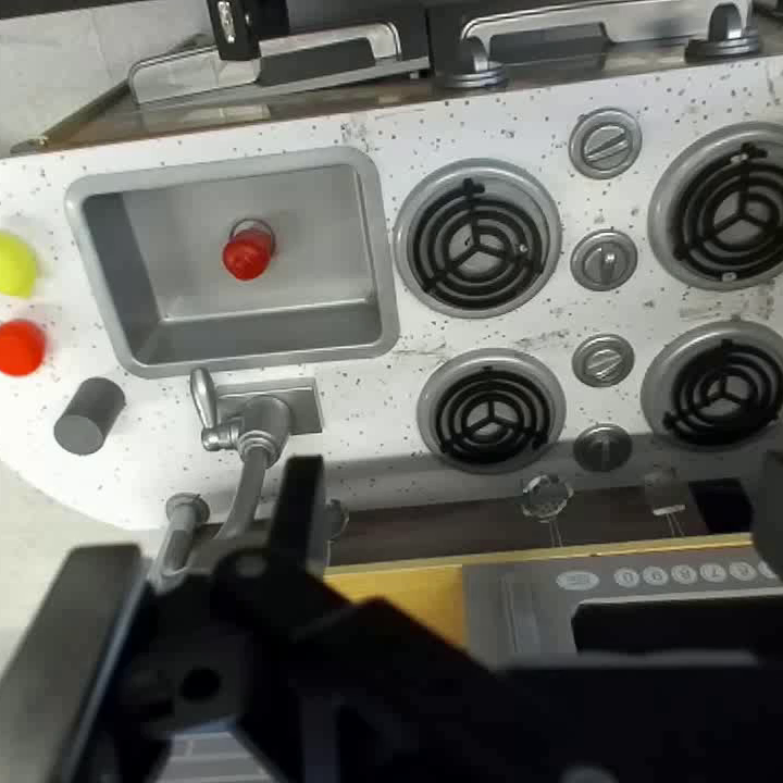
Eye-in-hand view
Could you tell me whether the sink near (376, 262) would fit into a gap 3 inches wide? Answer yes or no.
no
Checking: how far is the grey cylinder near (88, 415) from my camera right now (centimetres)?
66.2 centimetres
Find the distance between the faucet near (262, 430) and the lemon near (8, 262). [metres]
0.236 metres
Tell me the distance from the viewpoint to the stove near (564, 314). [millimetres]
665 millimetres
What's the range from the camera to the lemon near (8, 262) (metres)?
0.622 metres
